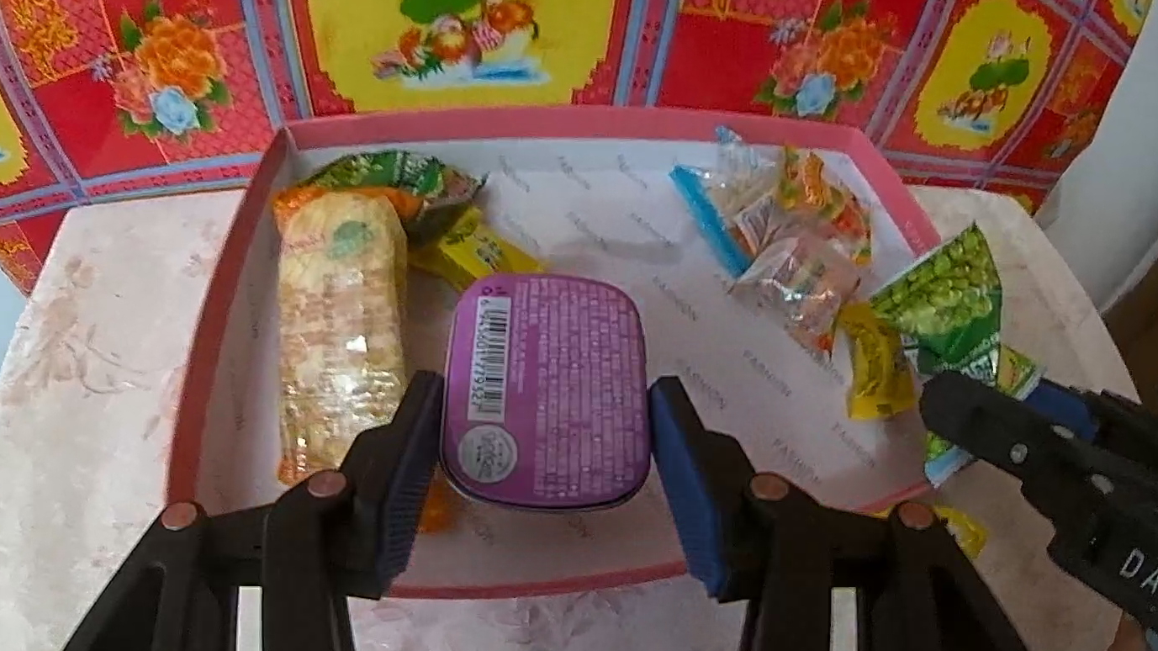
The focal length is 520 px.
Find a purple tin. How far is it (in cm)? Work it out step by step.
Location: (547, 401)
Edges: (446, 388), (645, 394)
Size in the image = sqrt((645 - 446)^2 + (394 - 388)^2) = 199 px
Physical size: about 4.5 cm
Depth = focal length * physical size / size in the image = 520 * 4.5 / 199 = 11.8 cm
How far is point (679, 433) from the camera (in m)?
0.094
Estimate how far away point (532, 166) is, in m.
0.223
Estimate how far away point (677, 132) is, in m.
0.221
